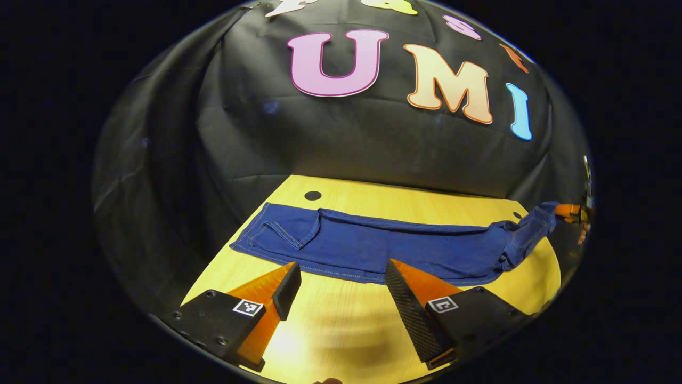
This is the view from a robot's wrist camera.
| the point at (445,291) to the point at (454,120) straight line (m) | 0.56 |
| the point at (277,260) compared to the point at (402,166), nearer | point at (277,260) |
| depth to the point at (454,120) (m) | 0.41 |
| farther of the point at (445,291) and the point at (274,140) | point at (274,140) |
